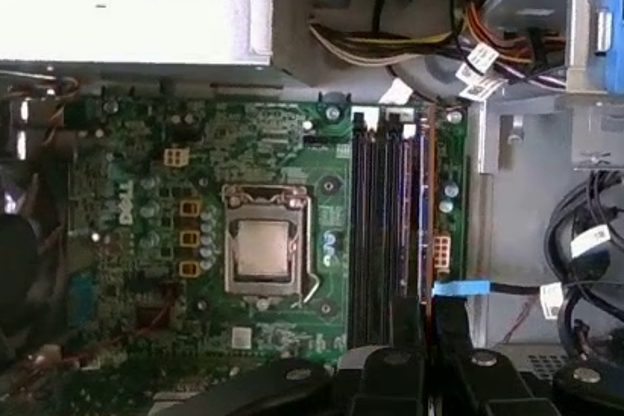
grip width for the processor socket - 4.9 cm
